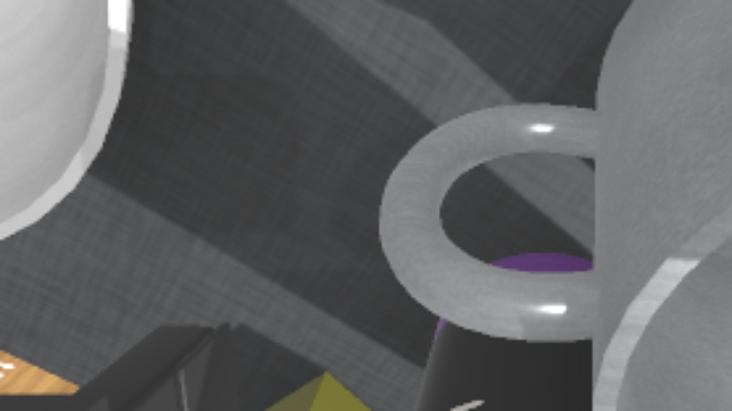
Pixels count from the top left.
Prompt: Please compute the straight-line distance between the spot at pixel column 277, row 325 and the spot at pixel column 498, row 146. Give it in millimetres. Spell it out.
Response: One hundred eight millimetres.

Prompt: Can you tell how far the spot at pixel column 277, row 325 is from the camera, in millimetres? Spell it out.
Response: Two hundred forty-three millimetres.

Prompt: Not the pixel distance, the real one: how far is the spot at pixel column 485, row 180 from the spot at pixel column 562, row 35, in millimetres? Spell it out.
Response: Forty-two millimetres.

Prompt: Next: the spot at pixel column 562, row 35 or the spot at pixel column 280, row 322, which is closer to the camera?
Response: The spot at pixel column 562, row 35.

Prompt: Tell me the distance from the viewpoint to the spot at pixel column 646, row 51. Give it in millimetres. Spell it out.
Response: One hundred thirty-nine millimetres.

Prompt: Depth reading at the spot at pixel column 243, row 343, in millimetres? Spell it out.
Response: Two hundred forty-nine millimetres.

Prompt: Estimate how far from the lens the spot at pixel column 498, row 146 is. Give it in millimetres. Spell it out.
Response: One hundred fifty-nine millimetres.

Prompt: Determine whether the spot at pixel column 485, row 180 is positioned at a distance of less than 83 millimetres from the camera.
Response: No.

